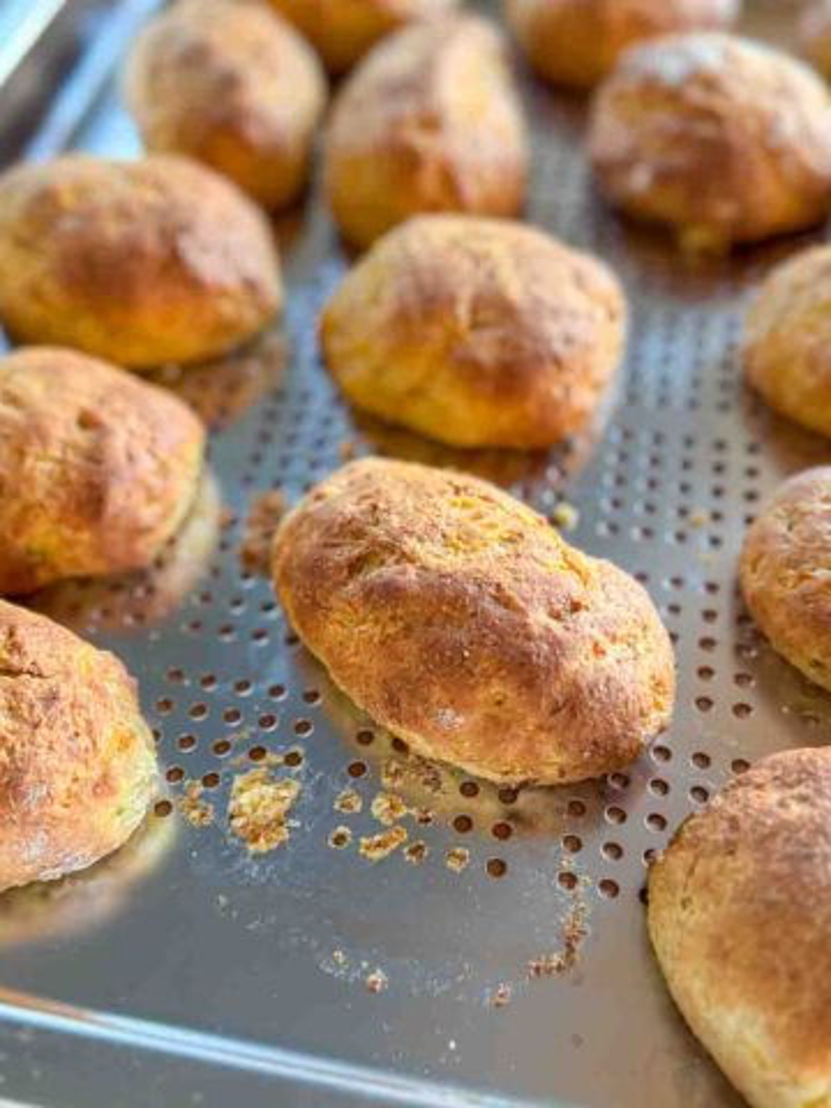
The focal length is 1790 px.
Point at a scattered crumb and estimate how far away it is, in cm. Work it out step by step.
Pixel: (261, 809)
Opposite edges: (257, 852), (264, 769)
Size in pixels = sqrt((264 - 257)^2 + (852 - 769)^2) = 83 px
Real size ≈ 1.8 cm
Distance from the camera = focal length * real size / size in pixels = 1790 * 1.8 / 83 = 38.8 cm
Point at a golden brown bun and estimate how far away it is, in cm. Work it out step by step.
Pixel: (472, 626)
Opposite edges: (292, 515), (656, 728)
Size in pixels = sqrt((656 - 292)^2 + (728 - 515)^2) = 422 px
Real size ≈ 9.0 cm
Distance from the camera = focal length * real size / size in pixels = 1790 * 9.0 / 422 = 38.2 cm
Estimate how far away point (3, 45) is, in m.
0.47
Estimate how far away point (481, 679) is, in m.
0.38
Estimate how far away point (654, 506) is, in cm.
45.2
